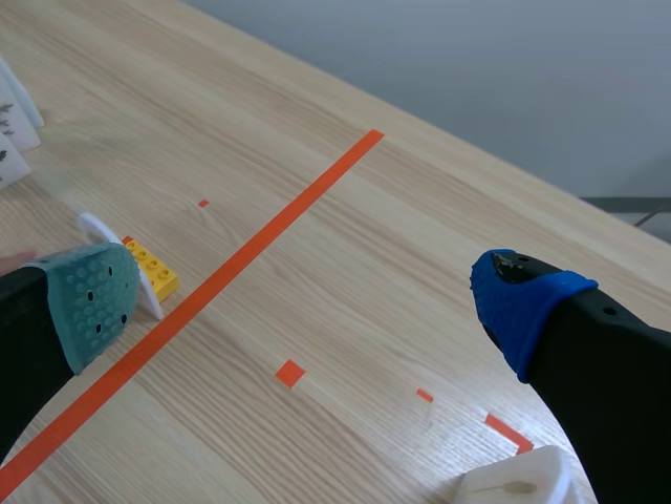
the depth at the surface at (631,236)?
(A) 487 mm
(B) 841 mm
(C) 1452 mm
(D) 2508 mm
A
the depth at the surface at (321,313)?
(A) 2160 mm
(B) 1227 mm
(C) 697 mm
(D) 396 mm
D
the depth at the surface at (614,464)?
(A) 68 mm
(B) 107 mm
A
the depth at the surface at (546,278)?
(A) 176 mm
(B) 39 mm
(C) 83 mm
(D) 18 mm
C
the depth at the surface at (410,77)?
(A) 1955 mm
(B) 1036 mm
B
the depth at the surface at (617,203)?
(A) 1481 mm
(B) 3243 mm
A
